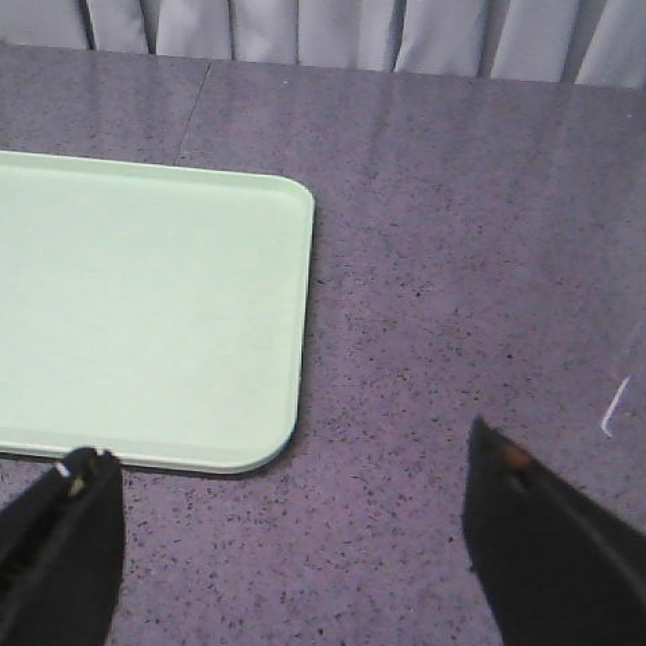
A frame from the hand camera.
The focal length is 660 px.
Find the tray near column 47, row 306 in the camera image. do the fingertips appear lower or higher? Lower.
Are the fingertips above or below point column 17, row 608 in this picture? Above.
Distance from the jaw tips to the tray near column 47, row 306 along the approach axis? 10.9 inches.
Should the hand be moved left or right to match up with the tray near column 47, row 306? Left.
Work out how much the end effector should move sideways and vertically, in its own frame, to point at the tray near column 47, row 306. 5.6 inches to the left, 2.7 inches down.
